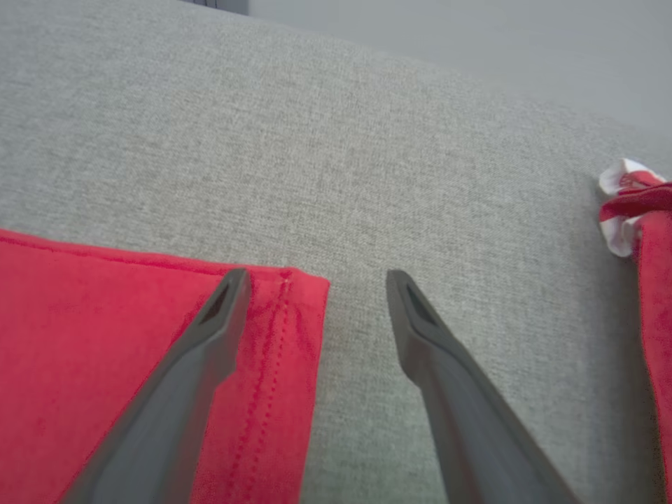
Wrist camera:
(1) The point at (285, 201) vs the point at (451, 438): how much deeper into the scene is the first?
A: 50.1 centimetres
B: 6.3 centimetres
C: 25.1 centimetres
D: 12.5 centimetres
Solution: B
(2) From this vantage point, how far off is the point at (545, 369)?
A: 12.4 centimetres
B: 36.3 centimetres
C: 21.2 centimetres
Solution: A
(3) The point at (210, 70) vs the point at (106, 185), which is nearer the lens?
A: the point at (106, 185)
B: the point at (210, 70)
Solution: A
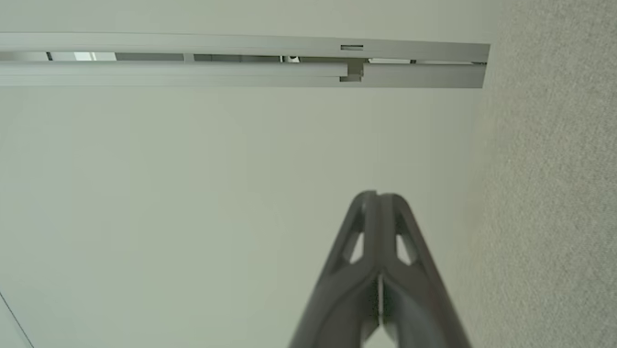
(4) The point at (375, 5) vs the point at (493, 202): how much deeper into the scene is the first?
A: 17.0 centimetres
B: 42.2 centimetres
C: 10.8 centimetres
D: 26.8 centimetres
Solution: D
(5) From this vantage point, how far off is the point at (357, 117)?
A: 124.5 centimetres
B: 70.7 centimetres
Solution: B
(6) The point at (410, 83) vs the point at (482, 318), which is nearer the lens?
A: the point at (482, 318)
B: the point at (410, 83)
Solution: A
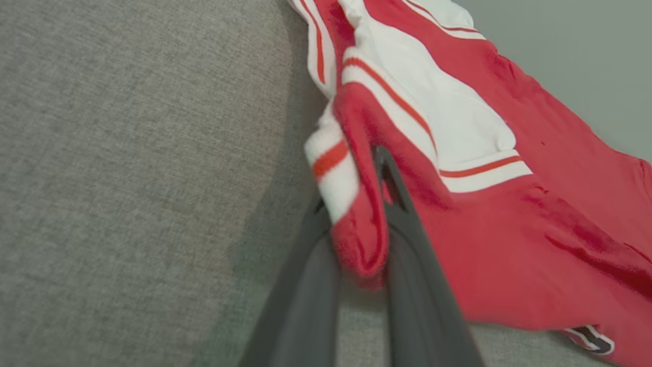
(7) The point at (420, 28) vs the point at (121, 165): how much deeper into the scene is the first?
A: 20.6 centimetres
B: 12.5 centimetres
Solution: B
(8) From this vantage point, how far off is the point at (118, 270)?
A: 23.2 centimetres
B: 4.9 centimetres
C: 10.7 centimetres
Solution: C
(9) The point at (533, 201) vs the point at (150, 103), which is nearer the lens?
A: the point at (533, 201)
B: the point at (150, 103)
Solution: B
